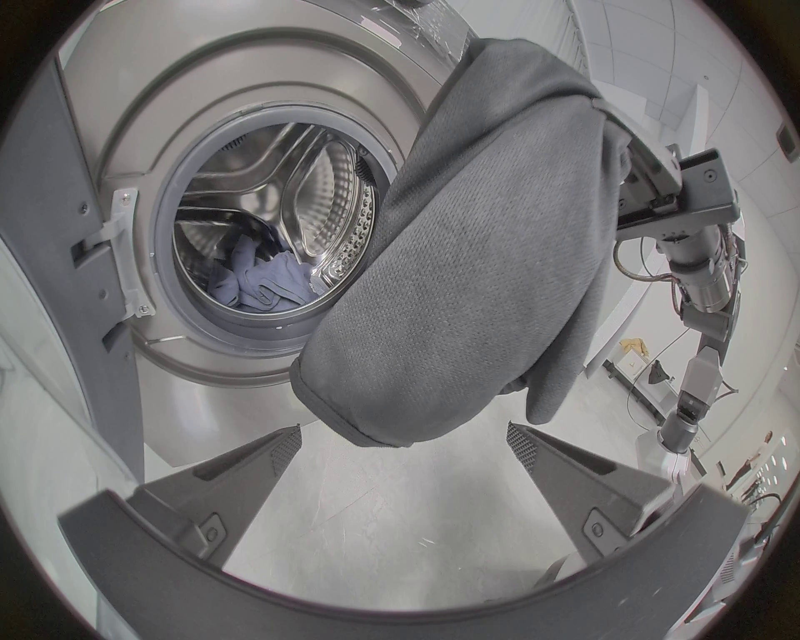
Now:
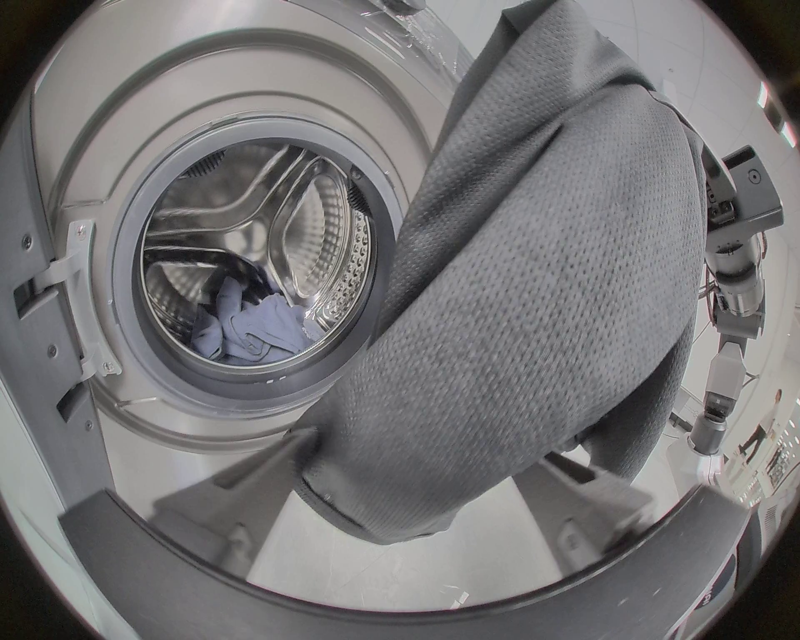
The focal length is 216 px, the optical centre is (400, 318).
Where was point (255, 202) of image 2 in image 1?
[270, 166]
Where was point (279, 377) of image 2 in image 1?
[287, 324]
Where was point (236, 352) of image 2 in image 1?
[249, 302]
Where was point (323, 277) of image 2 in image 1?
[330, 238]
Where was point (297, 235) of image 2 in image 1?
[307, 197]
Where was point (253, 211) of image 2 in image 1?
[267, 174]
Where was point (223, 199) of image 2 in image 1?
[240, 164]
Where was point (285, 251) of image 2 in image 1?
[296, 211]
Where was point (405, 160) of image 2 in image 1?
[408, 139]
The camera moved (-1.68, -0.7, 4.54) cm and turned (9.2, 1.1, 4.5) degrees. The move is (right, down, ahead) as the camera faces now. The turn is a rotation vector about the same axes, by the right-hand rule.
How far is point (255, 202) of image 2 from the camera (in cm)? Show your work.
In image 1: (270, 166)
Lens distortion: too large to triangulate
Depth ≈ 33.4 cm
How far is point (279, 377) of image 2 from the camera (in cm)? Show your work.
In image 1: (287, 324)
Lens distortion: too large to triangulate
Depth ≈ 29.1 cm
